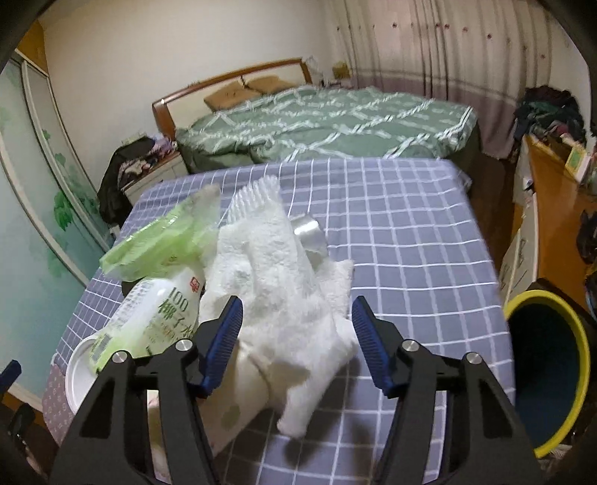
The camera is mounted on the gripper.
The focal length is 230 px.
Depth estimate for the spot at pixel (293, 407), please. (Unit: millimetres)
Approximately 101 mm

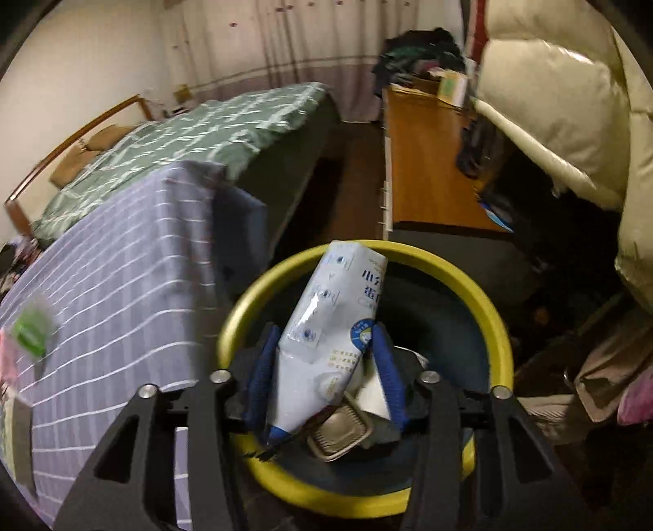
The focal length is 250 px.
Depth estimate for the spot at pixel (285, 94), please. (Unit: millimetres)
Approximately 1381 mm

